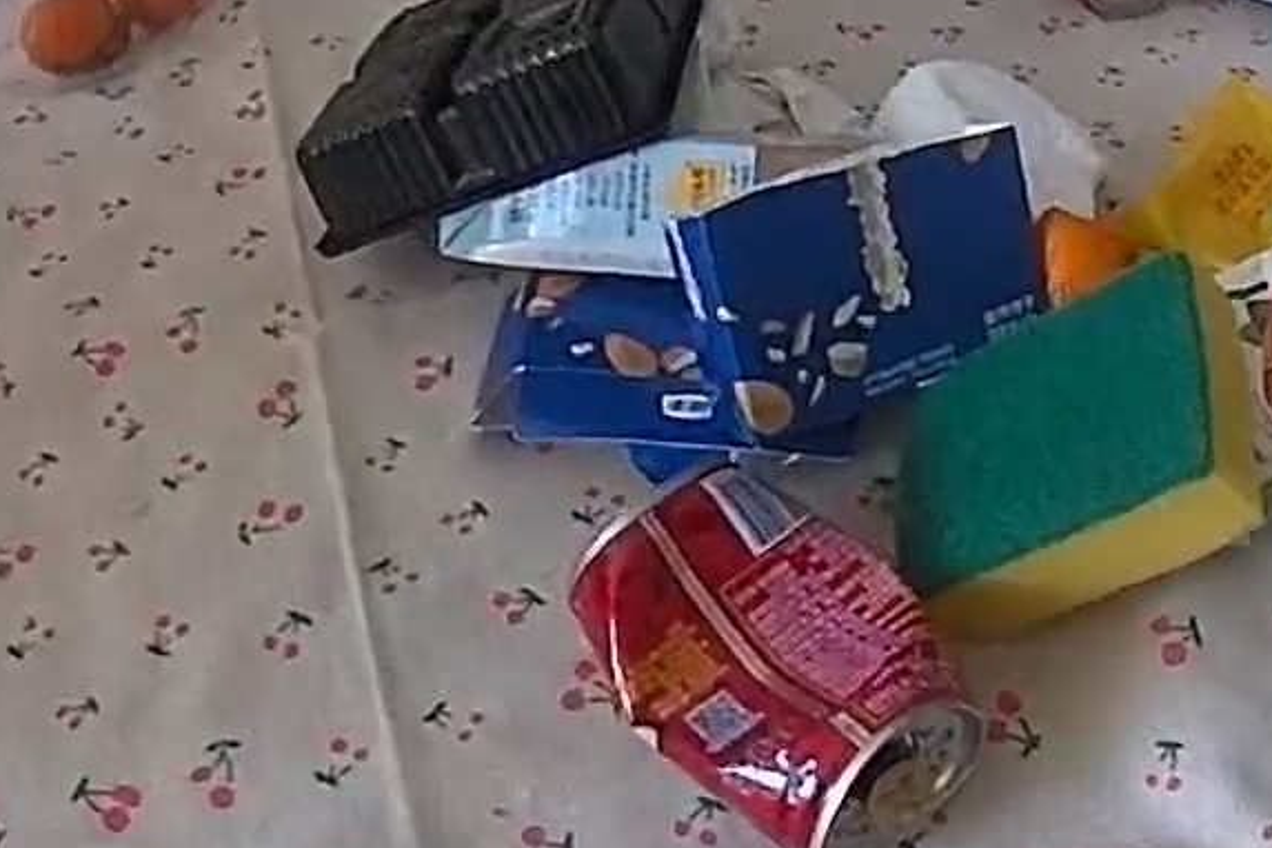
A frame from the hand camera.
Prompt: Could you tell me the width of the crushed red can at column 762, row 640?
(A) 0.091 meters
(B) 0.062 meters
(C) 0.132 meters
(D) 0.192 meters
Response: A

